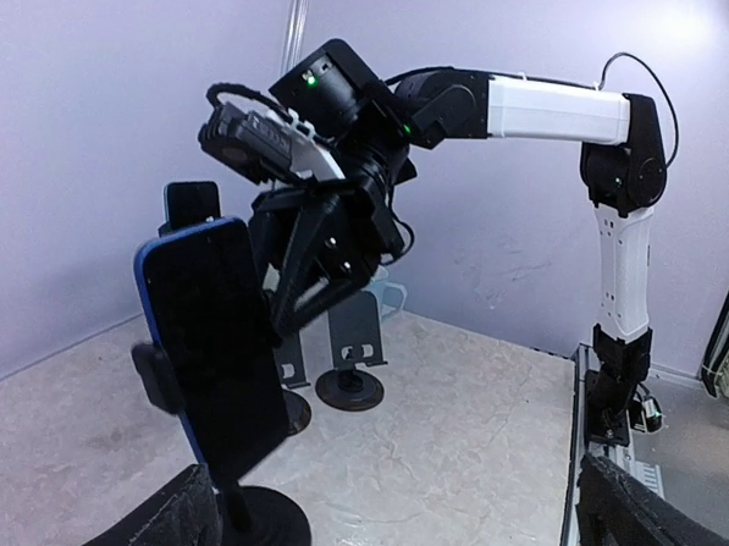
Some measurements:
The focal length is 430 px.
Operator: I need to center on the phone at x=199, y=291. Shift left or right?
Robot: Looks like left.
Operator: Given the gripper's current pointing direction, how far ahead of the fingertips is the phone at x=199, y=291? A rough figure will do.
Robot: Still 0.11 metres.
